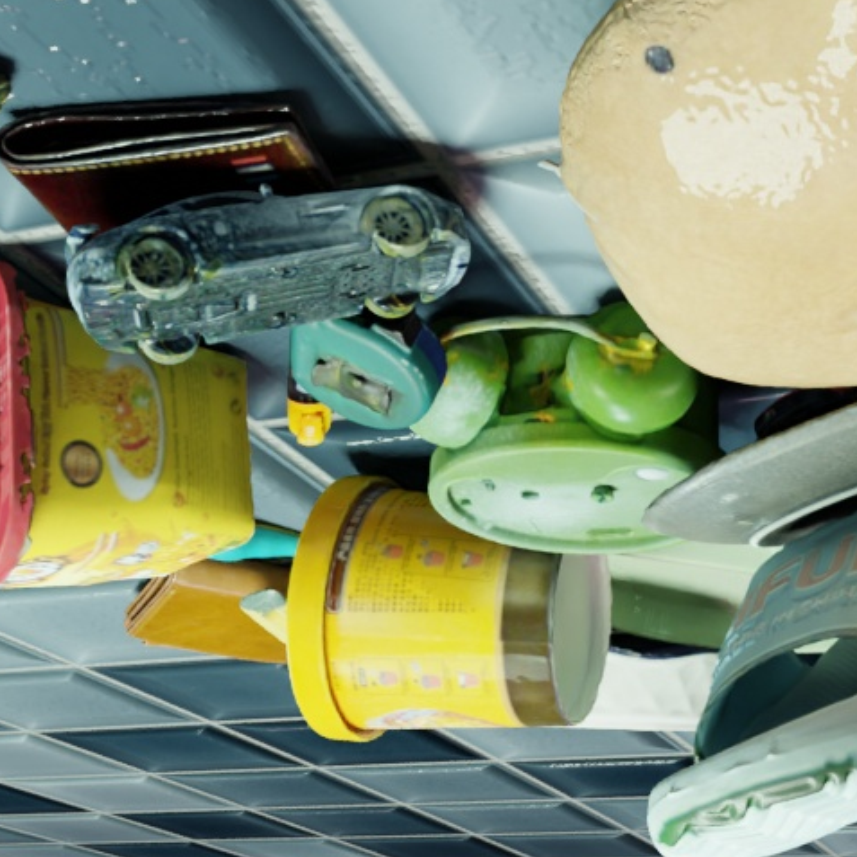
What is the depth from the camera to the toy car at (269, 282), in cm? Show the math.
Edge pixels: (70, 300), (463, 219)
Real span across the view ≈ 12.2 cm
Apparent span = √((463 - 70)² + (300 - 219)²) = 401 px
Focal length ≈ 1650 px
Depth = focal length × real span / apparent span = 1650 × 12.2 / 401 = 50.2 cm
